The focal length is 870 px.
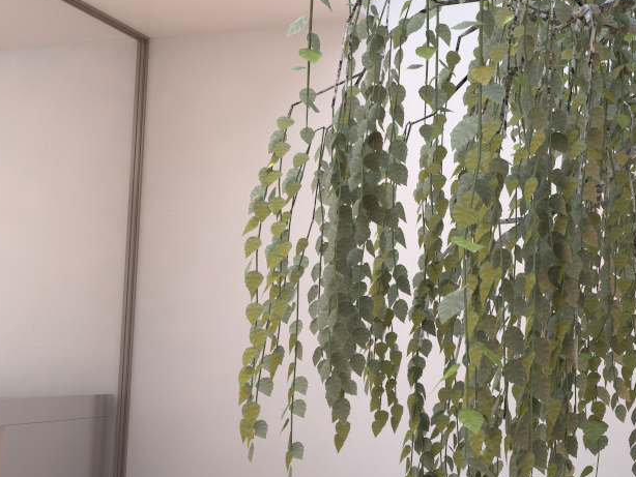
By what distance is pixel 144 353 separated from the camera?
14.8 feet

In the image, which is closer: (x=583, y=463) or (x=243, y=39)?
(x=583, y=463)

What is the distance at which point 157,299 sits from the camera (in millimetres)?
4529

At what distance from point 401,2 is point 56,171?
63.2 inches

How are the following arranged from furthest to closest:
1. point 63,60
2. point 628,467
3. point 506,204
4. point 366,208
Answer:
1. point 63,60
2. point 506,204
3. point 628,467
4. point 366,208

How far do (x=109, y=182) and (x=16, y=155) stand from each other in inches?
20.3

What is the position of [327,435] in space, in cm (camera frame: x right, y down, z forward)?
(6, 87, 405)

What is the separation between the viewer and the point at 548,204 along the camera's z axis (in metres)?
0.76

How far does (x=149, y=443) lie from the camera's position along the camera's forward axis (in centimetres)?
443

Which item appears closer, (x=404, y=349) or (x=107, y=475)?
(x=404, y=349)

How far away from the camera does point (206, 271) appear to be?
4441 mm

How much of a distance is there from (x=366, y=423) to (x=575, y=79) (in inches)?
124

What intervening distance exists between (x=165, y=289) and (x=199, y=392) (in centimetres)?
52

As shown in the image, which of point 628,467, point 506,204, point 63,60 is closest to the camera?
point 628,467

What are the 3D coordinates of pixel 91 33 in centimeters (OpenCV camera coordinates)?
(-94, -90, 444)

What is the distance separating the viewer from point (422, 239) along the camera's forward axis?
48.5 inches

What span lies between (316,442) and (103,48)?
2028 millimetres

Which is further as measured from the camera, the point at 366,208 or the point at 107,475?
the point at 107,475

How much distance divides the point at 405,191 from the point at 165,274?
120 cm

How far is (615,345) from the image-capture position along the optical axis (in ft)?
3.60

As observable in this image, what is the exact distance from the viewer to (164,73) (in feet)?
15.4

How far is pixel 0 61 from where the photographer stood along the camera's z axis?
13.1ft

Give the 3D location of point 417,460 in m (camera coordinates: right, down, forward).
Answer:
(0.43, 0.97, 3.85)
